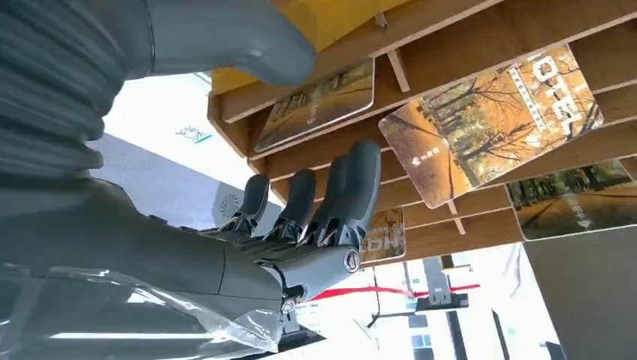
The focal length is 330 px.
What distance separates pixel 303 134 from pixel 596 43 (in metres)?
0.14

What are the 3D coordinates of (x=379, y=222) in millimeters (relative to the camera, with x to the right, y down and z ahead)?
(40, 27, 215)

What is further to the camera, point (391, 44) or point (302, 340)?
point (302, 340)

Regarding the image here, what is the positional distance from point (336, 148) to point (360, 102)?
8.1cm

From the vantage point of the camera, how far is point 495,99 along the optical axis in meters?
0.15

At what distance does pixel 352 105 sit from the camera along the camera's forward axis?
4.85 inches

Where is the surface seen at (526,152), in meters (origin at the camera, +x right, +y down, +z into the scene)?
(0.097, -0.014, 0.151)

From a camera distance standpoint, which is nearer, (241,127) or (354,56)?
(354,56)

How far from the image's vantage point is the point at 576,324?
254 millimetres

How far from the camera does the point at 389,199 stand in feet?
0.71

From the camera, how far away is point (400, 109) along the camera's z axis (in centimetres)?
15.5

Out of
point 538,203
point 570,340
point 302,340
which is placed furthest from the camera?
point 302,340

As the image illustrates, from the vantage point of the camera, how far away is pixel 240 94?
0.581 feet

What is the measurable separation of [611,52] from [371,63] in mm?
106

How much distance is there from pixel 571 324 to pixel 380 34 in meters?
0.27

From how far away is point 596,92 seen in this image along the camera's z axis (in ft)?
0.48

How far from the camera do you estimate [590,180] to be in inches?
6.61

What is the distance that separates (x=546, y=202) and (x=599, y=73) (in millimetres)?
66

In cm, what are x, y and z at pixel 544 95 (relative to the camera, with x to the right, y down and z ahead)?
(10.0, -3.9, 14.3)

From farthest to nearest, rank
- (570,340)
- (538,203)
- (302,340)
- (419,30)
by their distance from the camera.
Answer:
(302,340) → (570,340) → (538,203) → (419,30)

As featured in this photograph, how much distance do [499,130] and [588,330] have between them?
0.21m

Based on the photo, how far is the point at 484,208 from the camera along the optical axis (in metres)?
0.21
